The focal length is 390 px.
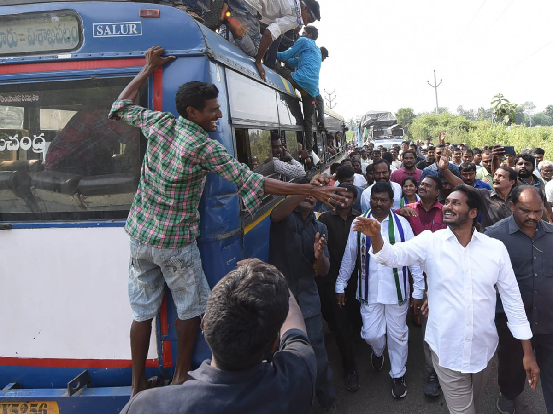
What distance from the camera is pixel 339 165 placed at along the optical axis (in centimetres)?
571

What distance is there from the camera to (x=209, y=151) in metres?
2.07

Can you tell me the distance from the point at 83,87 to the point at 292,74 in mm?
3661

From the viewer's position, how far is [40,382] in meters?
2.46

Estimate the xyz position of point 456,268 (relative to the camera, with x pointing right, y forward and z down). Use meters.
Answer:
(1.14, 2.46, 0.39)

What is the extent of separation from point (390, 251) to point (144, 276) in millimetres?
1559

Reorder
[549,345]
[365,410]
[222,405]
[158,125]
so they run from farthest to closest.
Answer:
[365,410] → [549,345] → [158,125] → [222,405]

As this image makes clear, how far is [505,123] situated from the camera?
33.2m

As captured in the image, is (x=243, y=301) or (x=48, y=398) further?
(x=48, y=398)

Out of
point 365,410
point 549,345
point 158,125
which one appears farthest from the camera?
point 365,410

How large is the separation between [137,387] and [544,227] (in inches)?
117

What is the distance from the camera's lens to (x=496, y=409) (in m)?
3.21

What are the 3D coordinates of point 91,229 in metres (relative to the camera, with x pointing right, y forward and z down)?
(-1.14, 2.37, 0.14)

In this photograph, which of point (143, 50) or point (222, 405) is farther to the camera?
point (143, 50)

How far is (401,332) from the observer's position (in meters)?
3.42

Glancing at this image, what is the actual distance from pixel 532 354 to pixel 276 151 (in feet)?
9.13

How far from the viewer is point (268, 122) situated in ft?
12.6

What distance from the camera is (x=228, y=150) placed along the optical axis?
255cm

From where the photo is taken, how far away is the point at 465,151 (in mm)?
8234

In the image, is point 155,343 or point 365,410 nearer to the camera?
point 155,343

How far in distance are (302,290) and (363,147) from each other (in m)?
17.8

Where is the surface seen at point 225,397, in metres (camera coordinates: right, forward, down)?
(-0.16, 1.20, 0.59)

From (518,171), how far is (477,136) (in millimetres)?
23835
